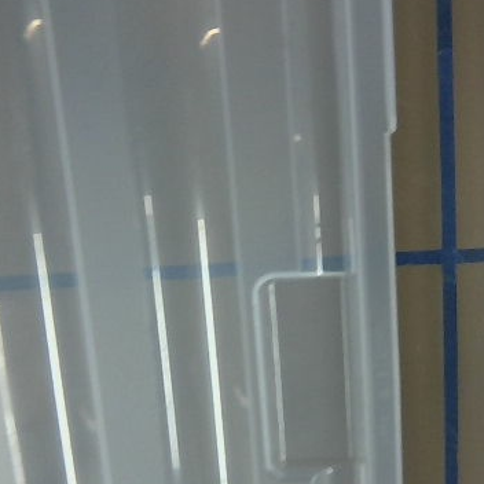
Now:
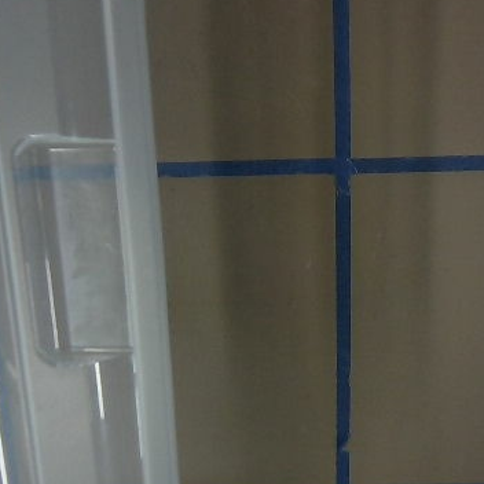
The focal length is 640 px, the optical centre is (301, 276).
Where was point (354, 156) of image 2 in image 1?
[459, 246]
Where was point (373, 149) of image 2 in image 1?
[477, 240]
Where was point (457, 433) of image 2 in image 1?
out of view
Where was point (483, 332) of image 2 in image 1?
out of view
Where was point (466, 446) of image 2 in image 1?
out of view
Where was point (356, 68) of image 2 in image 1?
[462, 167]
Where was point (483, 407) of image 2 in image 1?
out of view
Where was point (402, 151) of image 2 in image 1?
out of view
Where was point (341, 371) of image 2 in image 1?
[449, 449]
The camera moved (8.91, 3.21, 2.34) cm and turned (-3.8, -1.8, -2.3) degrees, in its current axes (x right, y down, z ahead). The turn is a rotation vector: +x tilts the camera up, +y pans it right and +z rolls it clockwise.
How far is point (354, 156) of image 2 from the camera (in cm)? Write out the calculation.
Same point in image 1: (459, 246)
Lens distortion: small
With the camera's turn undone = (459, 246) rotated by (3.8, 1.8, 2.3) degrees = (483, 210)
Shift in x = 483 - 354 = 129 px
Pixels from centre = 483 - 301 = 182 px
Depth = (focal length × move right - pixels from centre × move ahead) / shift = (640 × 8.91 - 182 × 2.34) / 129 = (5702.4 - 425.88) / 129 = 5276.52 / 129 = 40.9 cm
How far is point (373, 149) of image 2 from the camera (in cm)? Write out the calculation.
Same point in image 1: (477, 240)
Lens distortion: small
With the camera's turn undone = (477, 240) rotated by (3.8, 1.8, 2.3) degrees = (502, 204)
Shift in x = 502 - 373 = 129 px
Pixels from centre = 502 - 301 = 201 px
Depth = (focal length × move right - pixels from centre × move ahead) / shift = (640 × 8.91 - 201 × 2.34) / 129 = (5702.4 - 470.34) / 129 = 5232.06 / 129 = 40.6 cm
